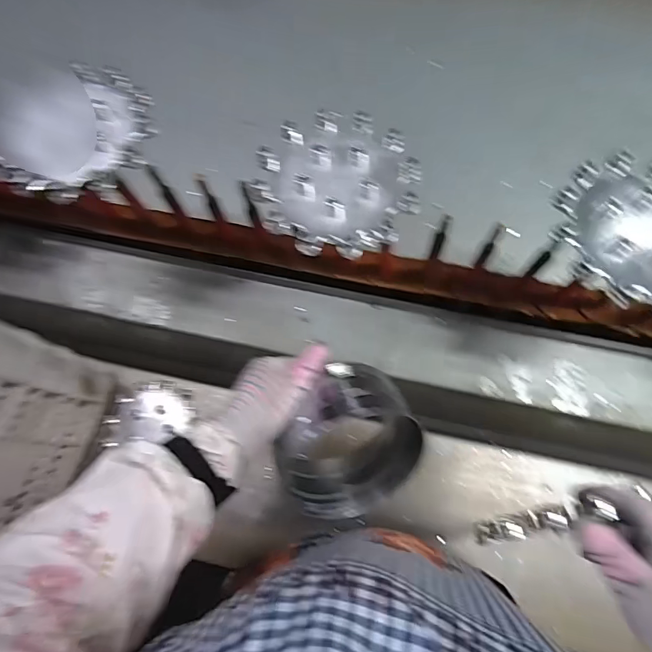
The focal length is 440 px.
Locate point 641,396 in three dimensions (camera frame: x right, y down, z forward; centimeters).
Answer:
(37.8, 8.5, 51.2)

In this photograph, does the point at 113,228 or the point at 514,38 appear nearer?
the point at 113,228

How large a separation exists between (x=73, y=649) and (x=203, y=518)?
114mm

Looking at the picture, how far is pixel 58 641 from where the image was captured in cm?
28.2

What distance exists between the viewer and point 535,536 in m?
0.627

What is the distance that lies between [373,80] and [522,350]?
52.4cm

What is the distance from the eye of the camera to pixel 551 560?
1.999 ft

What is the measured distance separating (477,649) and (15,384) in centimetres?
55.9

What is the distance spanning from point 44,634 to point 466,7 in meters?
0.883

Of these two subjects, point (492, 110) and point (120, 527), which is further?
point (492, 110)

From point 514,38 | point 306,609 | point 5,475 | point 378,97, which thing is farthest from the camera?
point 378,97

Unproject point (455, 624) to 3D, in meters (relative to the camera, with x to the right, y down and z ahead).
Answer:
(0.066, 0.152, 0.220)

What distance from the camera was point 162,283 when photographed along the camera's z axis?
1.926 ft

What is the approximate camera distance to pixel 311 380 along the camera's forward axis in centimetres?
45.2

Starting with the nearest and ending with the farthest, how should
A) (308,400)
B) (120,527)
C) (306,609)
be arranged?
(306,609) < (120,527) < (308,400)

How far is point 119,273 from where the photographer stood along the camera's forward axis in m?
0.596

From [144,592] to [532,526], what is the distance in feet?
1.762

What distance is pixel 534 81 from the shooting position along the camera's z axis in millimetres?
678

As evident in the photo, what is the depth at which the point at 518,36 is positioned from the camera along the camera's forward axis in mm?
671

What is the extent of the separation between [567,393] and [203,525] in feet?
1.378

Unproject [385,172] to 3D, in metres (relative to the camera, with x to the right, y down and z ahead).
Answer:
(0.057, -0.145, 0.418)

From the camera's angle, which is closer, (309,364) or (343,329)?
(309,364)

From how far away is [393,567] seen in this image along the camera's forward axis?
32.3 cm
